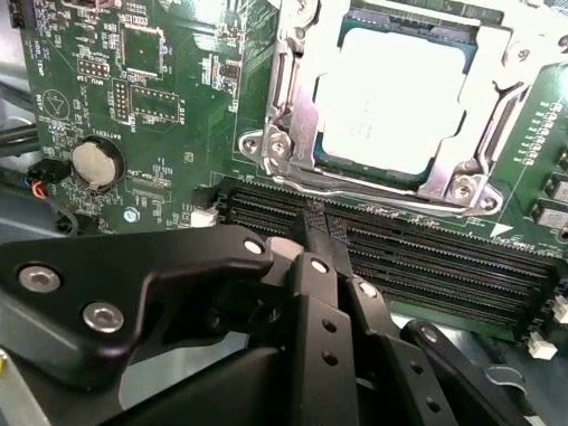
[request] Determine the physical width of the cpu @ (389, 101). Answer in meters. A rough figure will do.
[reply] ~0.05 meters
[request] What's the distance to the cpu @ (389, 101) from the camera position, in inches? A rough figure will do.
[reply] ~6 inches
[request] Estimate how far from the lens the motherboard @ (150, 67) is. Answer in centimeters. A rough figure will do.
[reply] ~17 centimeters
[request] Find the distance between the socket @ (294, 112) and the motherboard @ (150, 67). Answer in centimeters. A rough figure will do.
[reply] ~6 centimeters
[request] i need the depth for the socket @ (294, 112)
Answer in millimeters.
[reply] ~157 millimeters
